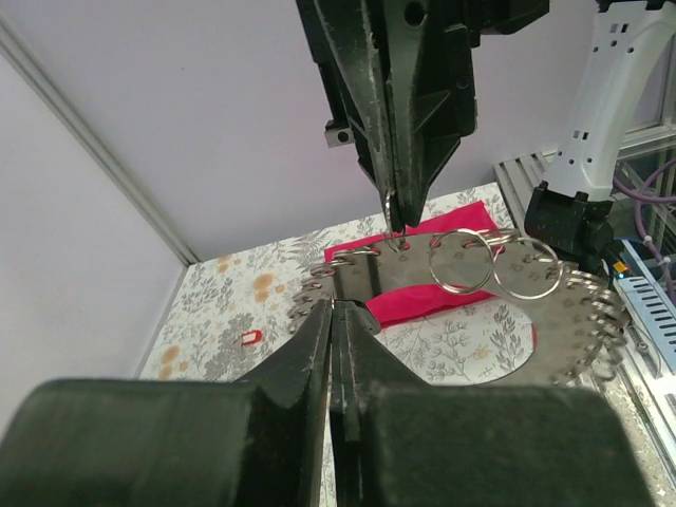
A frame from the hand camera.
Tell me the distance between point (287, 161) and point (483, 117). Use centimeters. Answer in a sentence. Measured in 3D, the distance from point (287, 161) to point (483, 117) is 38.4 centimeters.
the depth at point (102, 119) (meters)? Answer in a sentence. The camera is separated from point (102, 119) by 0.792 meters.
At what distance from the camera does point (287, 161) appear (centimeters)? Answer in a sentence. The z-distance from the camera to point (287, 161) is 83.3 centimeters.
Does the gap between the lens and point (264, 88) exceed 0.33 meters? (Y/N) Y
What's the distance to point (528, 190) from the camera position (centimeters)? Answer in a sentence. The distance between the lens and point (528, 190) is 72.4 centimeters.
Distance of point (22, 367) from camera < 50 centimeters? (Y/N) N
